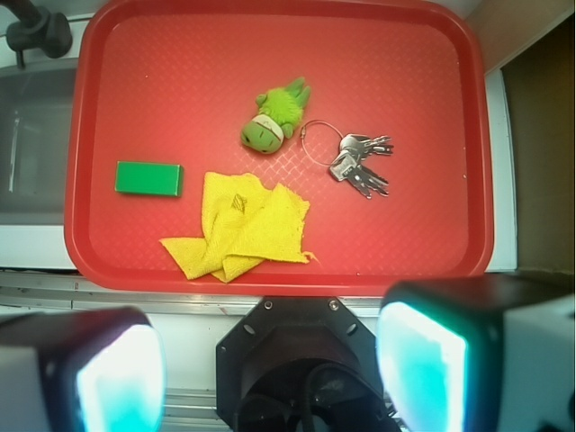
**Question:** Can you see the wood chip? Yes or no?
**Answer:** no

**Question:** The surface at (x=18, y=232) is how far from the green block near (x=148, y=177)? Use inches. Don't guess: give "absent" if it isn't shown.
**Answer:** 6 inches

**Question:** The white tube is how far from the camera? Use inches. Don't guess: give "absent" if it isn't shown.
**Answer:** absent

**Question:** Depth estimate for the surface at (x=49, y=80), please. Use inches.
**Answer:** 12 inches

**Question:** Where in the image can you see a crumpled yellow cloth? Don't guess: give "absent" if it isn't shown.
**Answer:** (x=242, y=225)

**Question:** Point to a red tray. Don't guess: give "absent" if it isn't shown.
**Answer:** (x=432, y=243)

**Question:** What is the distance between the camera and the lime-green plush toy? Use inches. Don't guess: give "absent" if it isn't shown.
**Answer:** 10 inches

